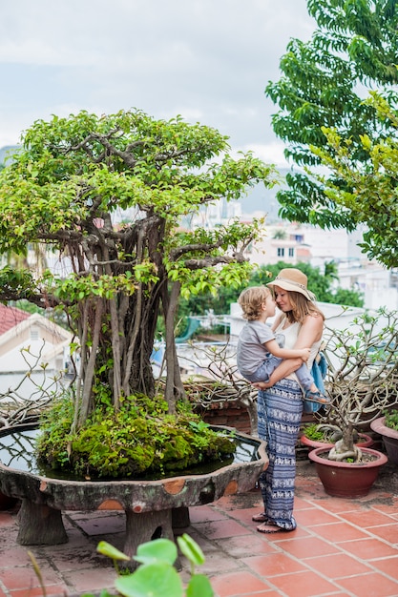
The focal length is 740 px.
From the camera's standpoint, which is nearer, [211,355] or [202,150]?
[202,150]

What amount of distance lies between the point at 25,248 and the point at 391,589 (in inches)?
98.3

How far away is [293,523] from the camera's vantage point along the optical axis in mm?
4258

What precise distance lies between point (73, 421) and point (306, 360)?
1.33 meters

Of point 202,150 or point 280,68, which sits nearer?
point 202,150

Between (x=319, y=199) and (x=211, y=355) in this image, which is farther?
(x=319, y=199)

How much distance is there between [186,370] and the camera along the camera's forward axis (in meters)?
13.9

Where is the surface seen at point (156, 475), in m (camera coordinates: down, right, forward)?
(0.89, -0.22, 3.70)

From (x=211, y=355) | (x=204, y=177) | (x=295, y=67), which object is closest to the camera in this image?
(x=204, y=177)

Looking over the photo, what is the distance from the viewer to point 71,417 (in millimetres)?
4184

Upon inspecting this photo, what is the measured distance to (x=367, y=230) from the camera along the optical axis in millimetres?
5703

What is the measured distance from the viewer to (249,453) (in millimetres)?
4160

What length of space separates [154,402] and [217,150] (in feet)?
4.96

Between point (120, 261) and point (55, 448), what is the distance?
41.8 inches

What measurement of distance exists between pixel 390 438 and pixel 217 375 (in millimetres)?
1325

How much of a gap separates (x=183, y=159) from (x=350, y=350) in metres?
1.96

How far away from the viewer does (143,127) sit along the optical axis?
4207 mm

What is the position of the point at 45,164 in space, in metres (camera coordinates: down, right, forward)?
(-0.74, -0.84, 4.04)

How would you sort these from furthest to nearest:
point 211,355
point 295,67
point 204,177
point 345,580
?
point 295,67 > point 211,355 > point 204,177 > point 345,580

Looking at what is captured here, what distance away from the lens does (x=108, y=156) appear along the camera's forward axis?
13.9ft

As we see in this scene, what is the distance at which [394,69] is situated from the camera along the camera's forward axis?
6.72 meters

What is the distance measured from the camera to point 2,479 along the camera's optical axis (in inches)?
144

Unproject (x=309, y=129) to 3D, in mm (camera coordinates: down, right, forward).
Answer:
(-1504, 983, 6539)
